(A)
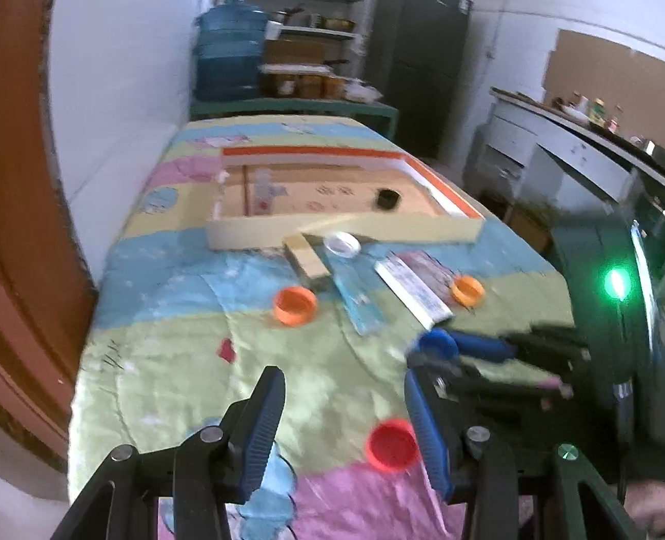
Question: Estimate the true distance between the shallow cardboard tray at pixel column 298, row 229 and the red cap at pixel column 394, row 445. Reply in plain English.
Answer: It's about 198 millimetres.

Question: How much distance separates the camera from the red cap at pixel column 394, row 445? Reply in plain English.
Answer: Depth: 149 millimetres.

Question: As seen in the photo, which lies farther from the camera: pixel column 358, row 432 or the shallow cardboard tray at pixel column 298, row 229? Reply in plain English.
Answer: Looks like the shallow cardboard tray at pixel column 298, row 229.

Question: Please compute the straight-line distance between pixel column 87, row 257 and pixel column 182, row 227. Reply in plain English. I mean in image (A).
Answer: Estimated: 109 millimetres.

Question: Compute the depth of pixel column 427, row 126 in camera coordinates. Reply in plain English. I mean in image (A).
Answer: It's about 2210 millimetres away.

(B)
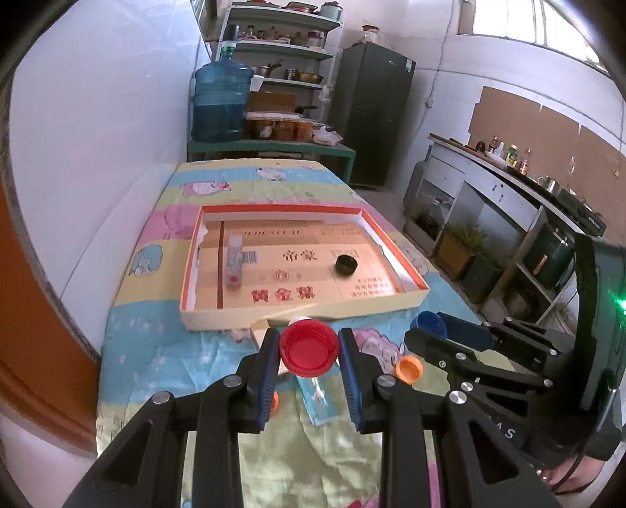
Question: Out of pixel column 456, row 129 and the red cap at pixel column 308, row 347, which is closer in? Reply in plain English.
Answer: The red cap at pixel column 308, row 347 is closer to the camera.

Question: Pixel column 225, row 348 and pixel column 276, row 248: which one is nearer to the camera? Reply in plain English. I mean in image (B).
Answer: The closer one is pixel column 225, row 348.

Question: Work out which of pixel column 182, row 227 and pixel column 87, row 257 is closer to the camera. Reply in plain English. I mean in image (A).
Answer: Pixel column 87, row 257.

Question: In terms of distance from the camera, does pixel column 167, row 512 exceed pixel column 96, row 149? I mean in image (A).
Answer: No.

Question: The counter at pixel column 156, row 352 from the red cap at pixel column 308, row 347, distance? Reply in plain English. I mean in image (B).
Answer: Around 173 millimetres, point to point.

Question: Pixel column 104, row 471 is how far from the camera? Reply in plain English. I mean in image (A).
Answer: Close to 51 millimetres.

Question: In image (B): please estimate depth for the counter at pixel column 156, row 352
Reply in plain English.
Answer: It's about 194 millimetres away.

